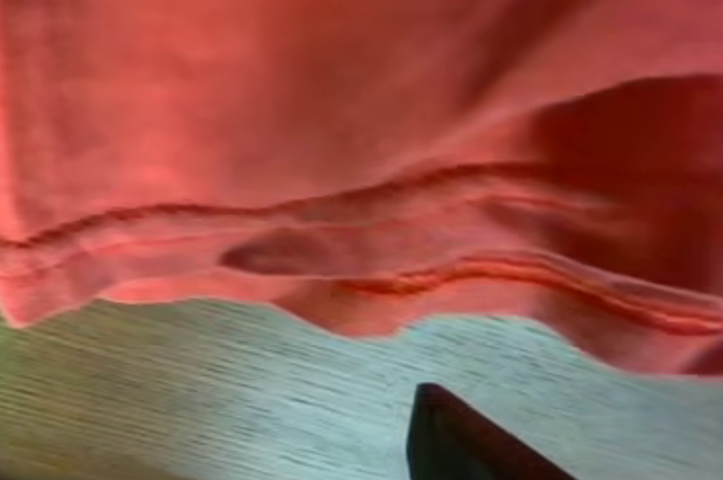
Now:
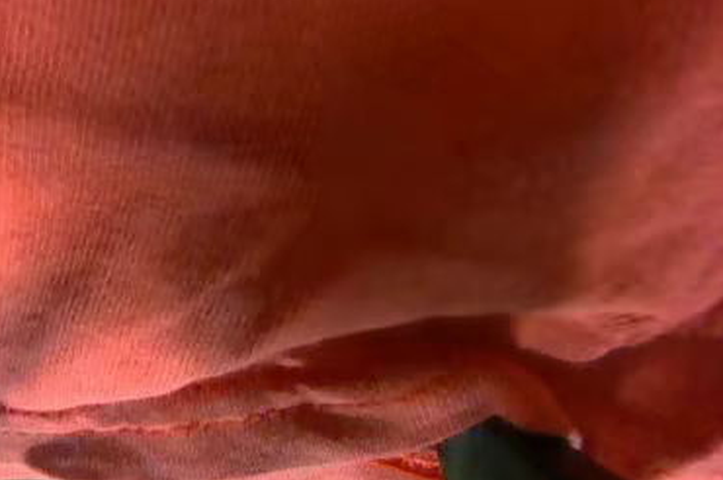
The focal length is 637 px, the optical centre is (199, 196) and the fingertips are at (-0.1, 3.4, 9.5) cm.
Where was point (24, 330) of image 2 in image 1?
[249, 113]
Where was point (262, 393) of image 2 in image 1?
[457, 181]
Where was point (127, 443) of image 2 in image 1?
[320, 242]
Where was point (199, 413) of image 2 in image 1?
[394, 211]
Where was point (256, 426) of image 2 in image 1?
[447, 218]
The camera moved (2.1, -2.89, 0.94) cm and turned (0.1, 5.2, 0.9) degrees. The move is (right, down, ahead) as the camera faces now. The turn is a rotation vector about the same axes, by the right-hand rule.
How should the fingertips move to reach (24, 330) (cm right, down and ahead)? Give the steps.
Same point in image 1: (249, 113)
Lens distortion: small
With the camera's turn undone = (249, 113) rotated by (-0.1, -5.2, -0.9) degrees = (190, 114)
Disparity in y = 114 − 330 = -216 px
Pixels from centre = 114 − 196 = -82 px
Depth = (focal length × move down − pixels from centre × move ahead) / disparity = (637 × (-2.89) − (-82) × 0.94) / (-216) = (-1840.93 − (-77.08)) / (-216) = -1763.85 / (-216) = 8.2 cm
Right of the camera = (x − centre x) × depth / focal length = (24 − 199) × 8.2 / 637 = -2.3 cm
Down from the camera = (y − centre y) × depth / focal length = (330 − 196) × 8.2 / 637 = 1.7 cm
From the fingertips = (right, down, depth) − fingertips = (-2.3, 1.7, 8.2) − (-0.1, 3.4, 9.5) = (-2.2, -1.7, -1.3) cm
Between the fingers? no
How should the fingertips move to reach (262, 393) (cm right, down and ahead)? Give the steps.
Same point in image 1: (457, 181)
Lens distortion: small
With the camera's turn undone = (457, 181) rotated by (-0.1, -5.2, -0.9) degrees = (392, 179)
Disparity in y = 179 − 393 = -214 px
Pixels from centre = 179 − 196 = -17 px
Depth = (focal length × move down − pixels from centre × move ahead) / disparity = (637 × (-2.89) − (-17) × 0.94) / (-214) = (-1840.93 − (-15.98)) / (-214) = -1824.95 / (-214) = 8.5 cm
Right of the camera = (x − centre x) × depth / focal length = (262 − 199) × 8.5 / 637 = 0.8 cm
Down from the camera = (y − centre y) × depth / focal length = (393 − 196) × 8.5 / 637 = 2.6 cm
From the fingertips = (right, down, depth) − fingertips = (0.8, 2.6, 8.5) − (-0.1, 3.4, 9.5) = (0.9, -0.8, -1.0) cm
Between the fingers? maybe
